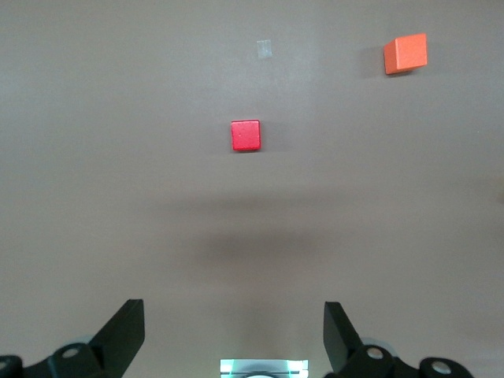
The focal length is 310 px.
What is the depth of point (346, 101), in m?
0.553
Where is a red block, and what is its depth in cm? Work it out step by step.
Position in the image: (405, 53)
Endpoints: (402, 36), (408, 70)
Span in pixels = √((408 - 402)² + (70 - 36)²) = 35 px
True span ≈ 5.5 cm
Depth = focal length · true span / span in pixels = 310 · 5.5 / 35 = 48.7 cm
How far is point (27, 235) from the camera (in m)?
0.612
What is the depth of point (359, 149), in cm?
57.0
